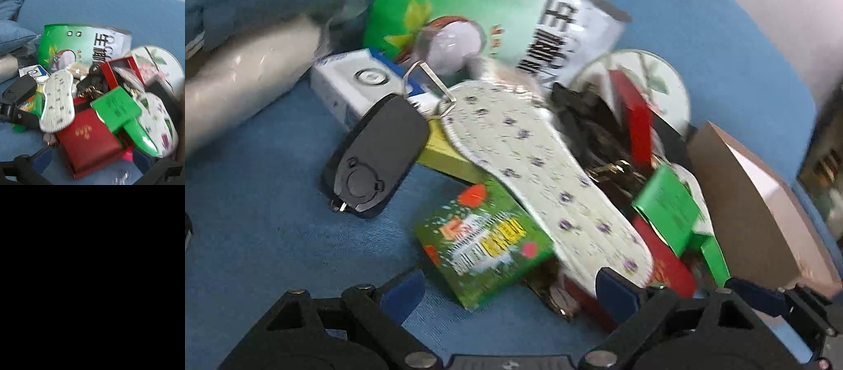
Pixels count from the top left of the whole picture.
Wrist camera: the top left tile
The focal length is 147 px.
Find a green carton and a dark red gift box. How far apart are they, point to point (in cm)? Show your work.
Green carton: pixel (116, 107), depth ≈ 22.6 cm
Dark red gift box: pixel (88, 141), depth ≈ 19.3 cm
Difference across the image ≈ 6.2 cm
Depth difference = 22.6 − 19.3 = 3.3 cm
Total distance = √(difference across the image² + depth difference²) = √(6.2² + 3.3²) = 7.0 cm
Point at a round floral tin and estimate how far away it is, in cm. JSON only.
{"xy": [157, 64], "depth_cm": 35.2}
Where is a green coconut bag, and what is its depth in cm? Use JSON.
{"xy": [81, 43], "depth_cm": 39.4}
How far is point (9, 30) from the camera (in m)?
0.267
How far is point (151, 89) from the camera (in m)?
0.278
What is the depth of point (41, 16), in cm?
45.1
